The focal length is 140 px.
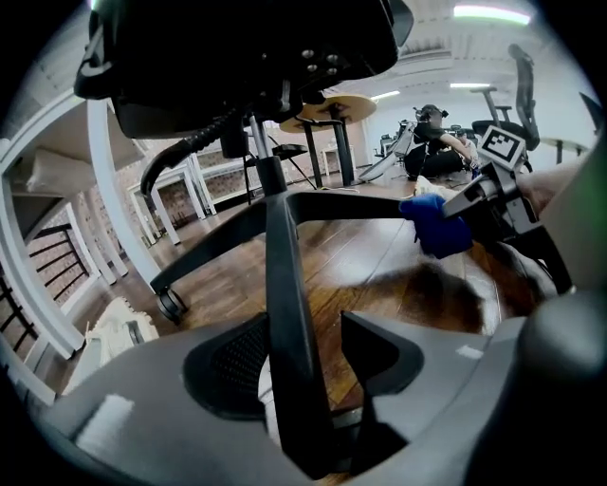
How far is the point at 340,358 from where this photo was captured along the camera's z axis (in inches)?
5.65

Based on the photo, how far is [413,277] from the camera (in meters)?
0.219

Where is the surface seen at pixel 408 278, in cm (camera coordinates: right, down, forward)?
(19.0, 6.7, 22.1)

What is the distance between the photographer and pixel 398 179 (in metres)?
1.188

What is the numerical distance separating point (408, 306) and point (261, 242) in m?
0.467

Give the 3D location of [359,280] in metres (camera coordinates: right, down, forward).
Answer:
(0.105, 0.073, 0.252)

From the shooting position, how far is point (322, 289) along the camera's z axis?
253 millimetres

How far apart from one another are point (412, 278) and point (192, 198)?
8.587 feet

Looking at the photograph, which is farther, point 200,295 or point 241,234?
point 200,295

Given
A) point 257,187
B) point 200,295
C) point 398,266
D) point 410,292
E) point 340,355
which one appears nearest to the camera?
point 340,355

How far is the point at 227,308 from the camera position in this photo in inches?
9.95

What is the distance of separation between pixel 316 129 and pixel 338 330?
80.78 inches

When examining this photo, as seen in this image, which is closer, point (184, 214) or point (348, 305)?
point (348, 305)

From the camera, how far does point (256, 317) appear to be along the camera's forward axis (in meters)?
0.089

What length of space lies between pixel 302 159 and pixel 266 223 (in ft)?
12.398

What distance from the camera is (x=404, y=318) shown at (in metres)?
0.163

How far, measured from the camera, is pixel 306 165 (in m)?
3.478
